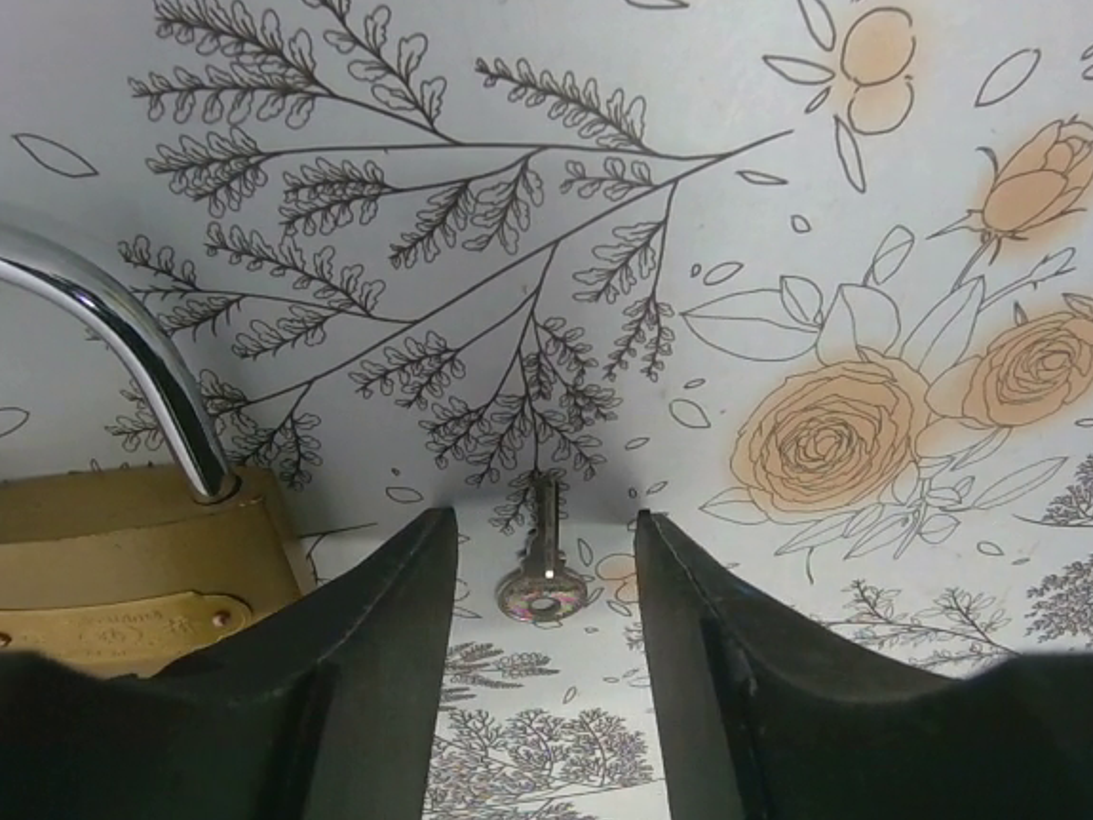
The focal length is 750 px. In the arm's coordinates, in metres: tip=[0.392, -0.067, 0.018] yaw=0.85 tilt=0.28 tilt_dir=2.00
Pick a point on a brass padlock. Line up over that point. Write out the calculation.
Brass padlock: at (103, 571)
Going straight down, the gripper lands at: (543, 519)
Gap right in the picture ≈ -0.077 m
Gap up in the picture ≈ 0.009 m (measured parallel to the ground, though from here the point appears below the landing spot)
Picture right, in the arm's axes = (cos(yaw), sin(yaw)) = (cos(0.85), sin(0.85)) = (0.660, 0.751)
Picture up, in the arm's axes = (-sin(yaw), cos(yaw)) = (-0.751, 0.660)
Move = gap right × picture right + gap up × picture up = -0.077 × (0.660, 0.751) + 0.009 × (-0.751, 0.660) = (-0.058, -0.052) m
Goal = tip + move = (0.392, -0.067) + (-0.058, -0.052) = (0.334, -0.119) m
Length of the move = √((-0.058)² + (-0.052)²) = 0.078 m
Lined up before moving (within 0.02 m)? 0.078 ≥ 0.02, so no
